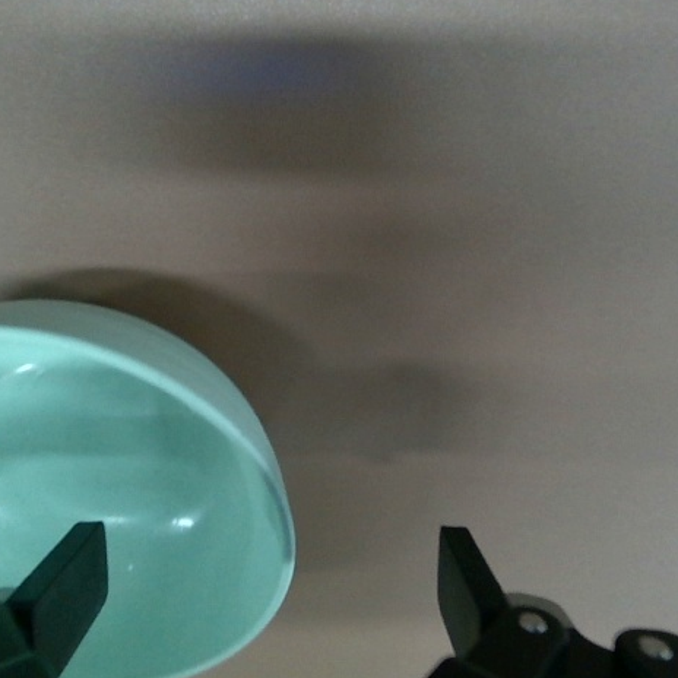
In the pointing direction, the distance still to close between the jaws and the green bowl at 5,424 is 0.02 m.
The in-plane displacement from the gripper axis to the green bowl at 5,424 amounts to 0.09 m to the left and 0.03 m up.
